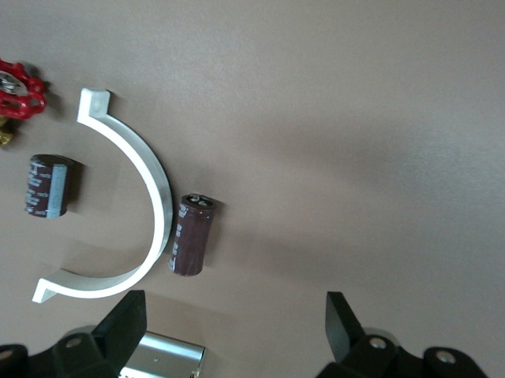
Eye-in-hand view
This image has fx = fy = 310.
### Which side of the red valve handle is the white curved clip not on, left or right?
left

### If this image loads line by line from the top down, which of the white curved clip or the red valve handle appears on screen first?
the red valve handle

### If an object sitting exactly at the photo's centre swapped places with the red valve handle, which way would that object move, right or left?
left

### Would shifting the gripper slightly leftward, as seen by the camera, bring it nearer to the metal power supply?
yes

